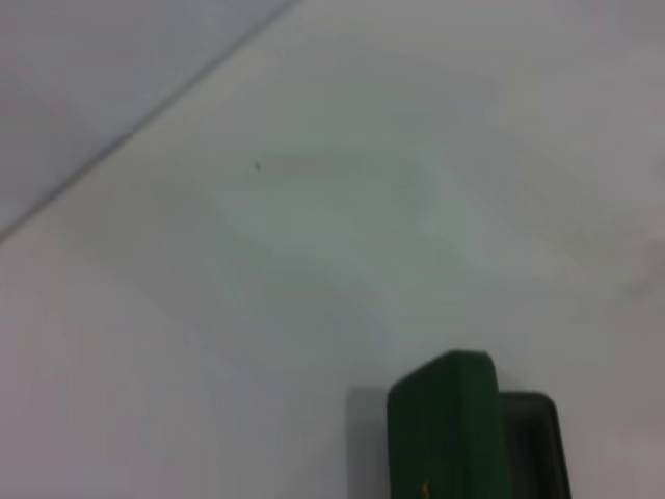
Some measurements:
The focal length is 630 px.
From the lens, the spot at (600, 166) is about 38.5 cm away.
From the lens, the spot at (548, 251) is about 35.6 cm away.
From the lens, the spot at (439, 296) is about 33.8 cm away.
